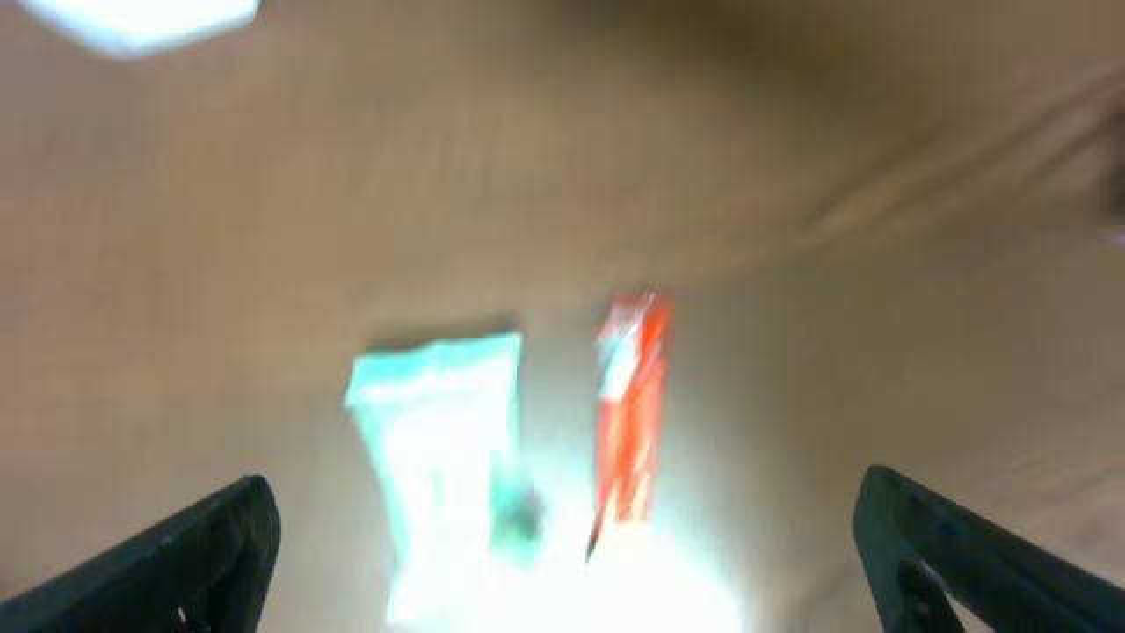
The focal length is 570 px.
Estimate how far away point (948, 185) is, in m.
0.30
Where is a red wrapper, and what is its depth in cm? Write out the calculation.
Position in the image: (635, 331)
Edges: (614, 525), (637, 296)
Size in pixels = sqrt((637 - 614)^2 + (525 - 296)^2) = 230 px
Physical size ≈ 12.9 cm
Distance = focal length * physical size / size in pixels = 570 * 12.9 / 230 = 32.0 cm
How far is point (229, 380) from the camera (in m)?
0.31
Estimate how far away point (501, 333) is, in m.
0.31
